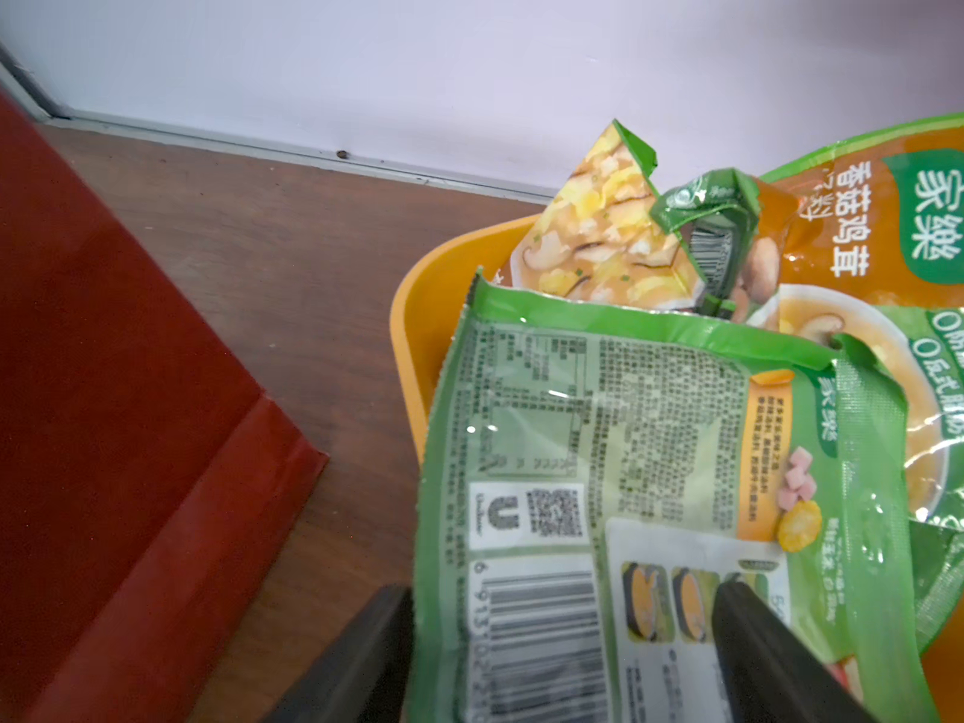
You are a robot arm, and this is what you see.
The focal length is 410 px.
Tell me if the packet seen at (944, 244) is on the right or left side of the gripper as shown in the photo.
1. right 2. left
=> 1
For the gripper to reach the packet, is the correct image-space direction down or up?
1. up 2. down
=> 1
